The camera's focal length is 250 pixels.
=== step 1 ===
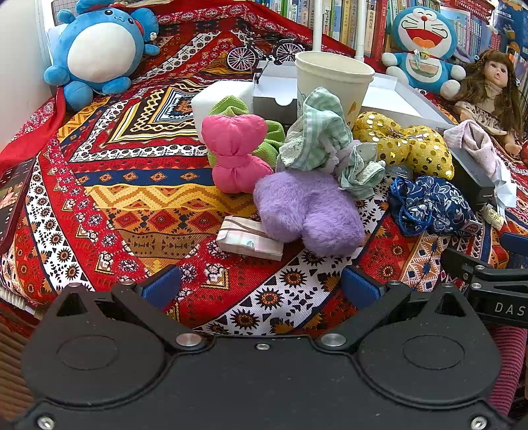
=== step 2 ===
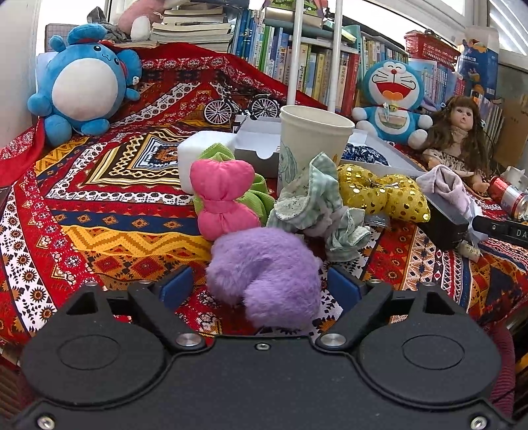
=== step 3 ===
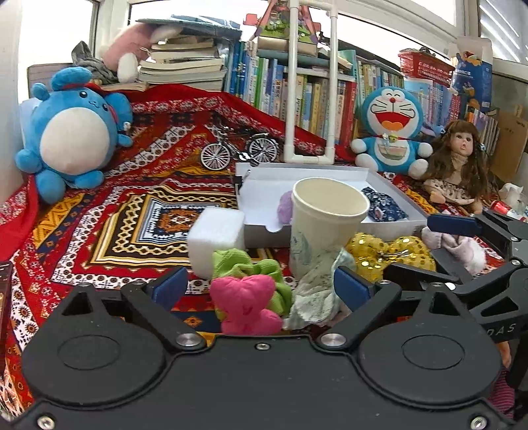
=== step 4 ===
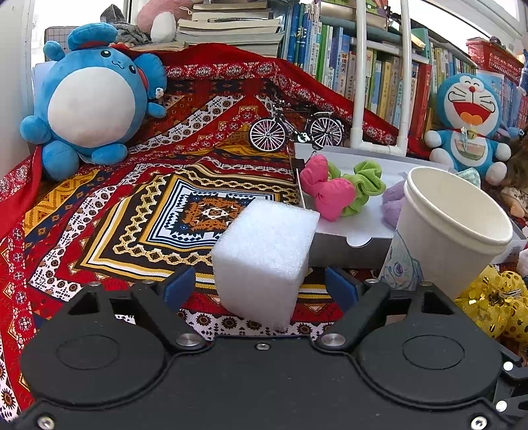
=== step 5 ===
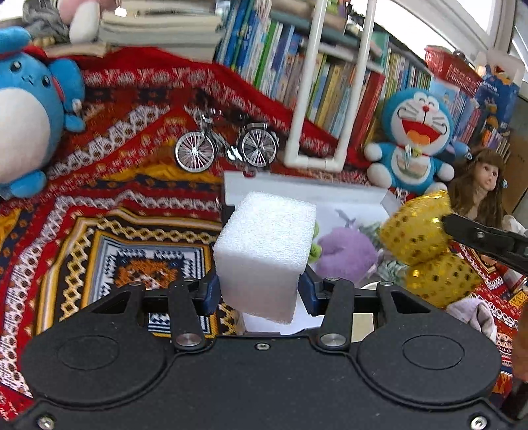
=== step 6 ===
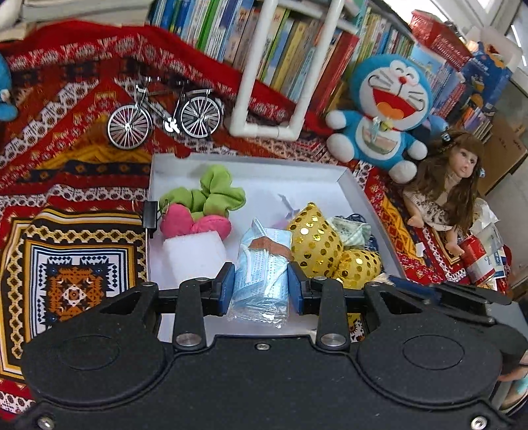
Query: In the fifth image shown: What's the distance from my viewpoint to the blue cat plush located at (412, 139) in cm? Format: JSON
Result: {"answer_cm": 43.1}
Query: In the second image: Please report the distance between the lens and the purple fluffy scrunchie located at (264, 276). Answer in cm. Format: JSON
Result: {"answer_cm": 13.8}
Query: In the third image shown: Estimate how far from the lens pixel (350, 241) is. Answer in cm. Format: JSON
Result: {"answer_cm": 22.4}
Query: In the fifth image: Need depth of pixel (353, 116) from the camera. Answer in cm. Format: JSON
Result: {"answer_cm": 43.7}
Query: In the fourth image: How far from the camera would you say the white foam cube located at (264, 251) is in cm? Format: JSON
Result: {"answer_cm": 12.2}
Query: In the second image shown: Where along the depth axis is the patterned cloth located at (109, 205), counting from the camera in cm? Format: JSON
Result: {"answer_cm": 21.7}
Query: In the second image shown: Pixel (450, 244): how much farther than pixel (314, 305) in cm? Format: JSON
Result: {"answer_cm": 8.3}
